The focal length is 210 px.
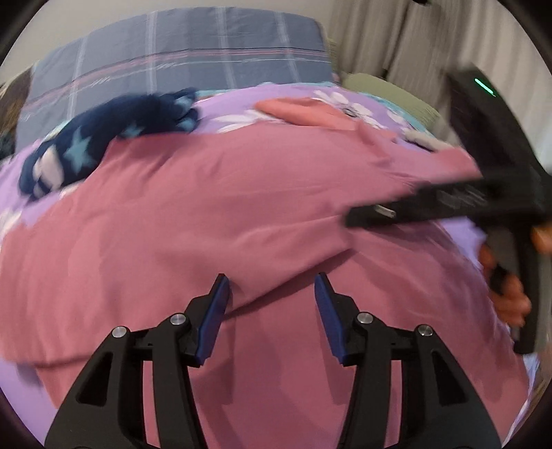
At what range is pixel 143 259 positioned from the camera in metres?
0.130

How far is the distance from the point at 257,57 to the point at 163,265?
95.9 cm

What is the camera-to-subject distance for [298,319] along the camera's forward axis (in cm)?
12.0

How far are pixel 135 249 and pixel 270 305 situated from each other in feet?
0.348

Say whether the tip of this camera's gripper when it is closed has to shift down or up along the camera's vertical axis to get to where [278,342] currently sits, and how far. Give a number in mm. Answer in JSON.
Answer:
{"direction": "down", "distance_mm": 34}

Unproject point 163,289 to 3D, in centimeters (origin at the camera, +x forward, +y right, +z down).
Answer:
(11.9, -7.1, 4.2)

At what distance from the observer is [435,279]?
14.0 cm

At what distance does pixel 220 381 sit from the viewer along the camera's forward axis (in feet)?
0.293

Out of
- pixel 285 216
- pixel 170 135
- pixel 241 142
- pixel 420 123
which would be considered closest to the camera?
pixel 285 216

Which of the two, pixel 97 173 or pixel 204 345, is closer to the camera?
pixel 204 345

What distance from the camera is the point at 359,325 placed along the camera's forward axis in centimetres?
6.9

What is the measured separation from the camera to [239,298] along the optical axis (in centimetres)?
12.3

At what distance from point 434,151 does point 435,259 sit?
397 mm

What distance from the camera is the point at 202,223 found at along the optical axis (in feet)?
0.518

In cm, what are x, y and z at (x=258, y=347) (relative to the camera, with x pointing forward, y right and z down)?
(10.6, -0.9, 7.0)

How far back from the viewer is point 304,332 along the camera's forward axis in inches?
4.51

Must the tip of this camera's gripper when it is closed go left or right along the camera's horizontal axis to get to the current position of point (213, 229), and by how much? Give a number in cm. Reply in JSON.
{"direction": "left", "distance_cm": 4.5}

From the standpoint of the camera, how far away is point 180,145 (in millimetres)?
215

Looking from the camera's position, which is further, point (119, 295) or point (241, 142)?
point (241, 142)

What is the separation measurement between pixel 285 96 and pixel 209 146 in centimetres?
32.8

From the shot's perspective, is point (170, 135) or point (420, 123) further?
point (420, 123)

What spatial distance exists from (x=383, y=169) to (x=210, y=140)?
217mm

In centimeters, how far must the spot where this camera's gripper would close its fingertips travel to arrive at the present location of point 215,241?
5.1

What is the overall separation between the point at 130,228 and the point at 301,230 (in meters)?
0.137

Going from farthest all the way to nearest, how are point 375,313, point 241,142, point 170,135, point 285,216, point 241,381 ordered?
point 241,142 > point 170,135 > point 285,216 > point 375,313 > point 241,381

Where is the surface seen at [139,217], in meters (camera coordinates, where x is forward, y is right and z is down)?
(0.152, -0.112, -0.005)

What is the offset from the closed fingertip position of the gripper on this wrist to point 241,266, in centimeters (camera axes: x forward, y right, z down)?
(0.5, -2.1, -0.7)
